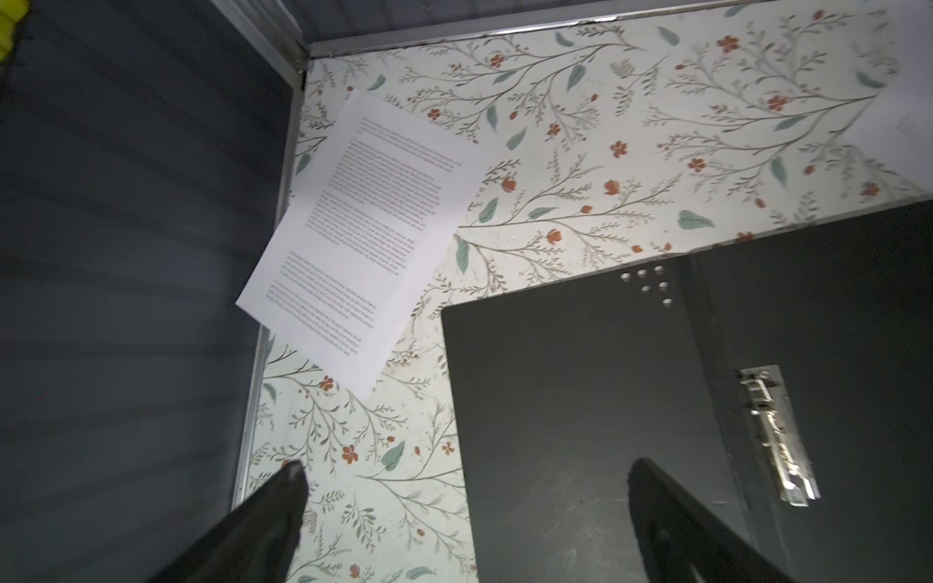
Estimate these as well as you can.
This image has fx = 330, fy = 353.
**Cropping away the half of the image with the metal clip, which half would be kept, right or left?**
Left.

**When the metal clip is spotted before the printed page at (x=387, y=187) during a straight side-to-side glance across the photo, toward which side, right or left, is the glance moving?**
Left.

